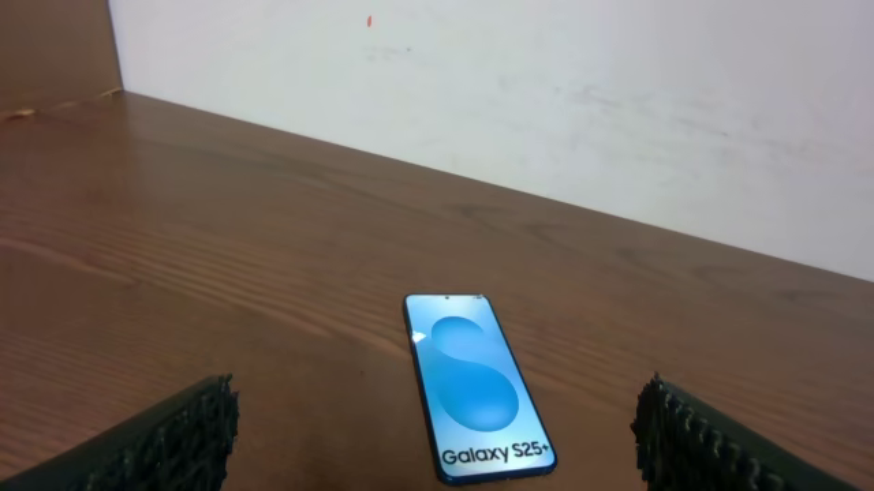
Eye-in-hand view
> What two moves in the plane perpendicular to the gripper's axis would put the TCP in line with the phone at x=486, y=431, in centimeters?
right 2.9 centimeters, down 15.1 centimeters
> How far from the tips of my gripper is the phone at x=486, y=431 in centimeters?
19.8 centimeters
